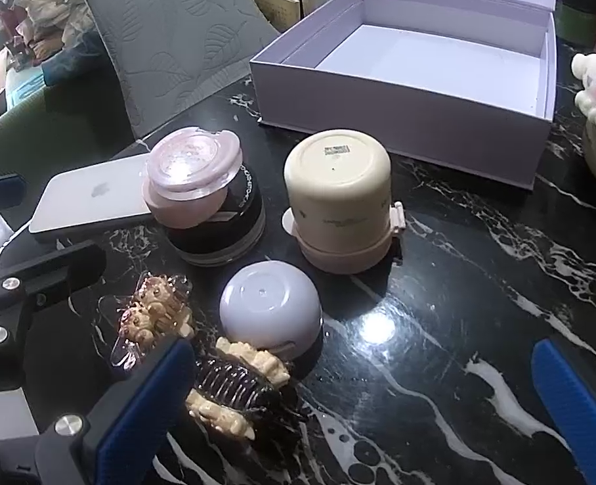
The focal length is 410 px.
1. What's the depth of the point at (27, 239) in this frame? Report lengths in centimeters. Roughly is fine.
30 cm
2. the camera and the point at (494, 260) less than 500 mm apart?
yes
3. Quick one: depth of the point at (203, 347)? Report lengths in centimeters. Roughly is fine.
22 cm
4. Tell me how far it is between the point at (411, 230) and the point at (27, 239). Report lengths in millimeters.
320 mm
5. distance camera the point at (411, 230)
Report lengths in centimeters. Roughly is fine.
24 cm
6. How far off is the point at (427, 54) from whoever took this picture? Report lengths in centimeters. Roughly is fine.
37 cm
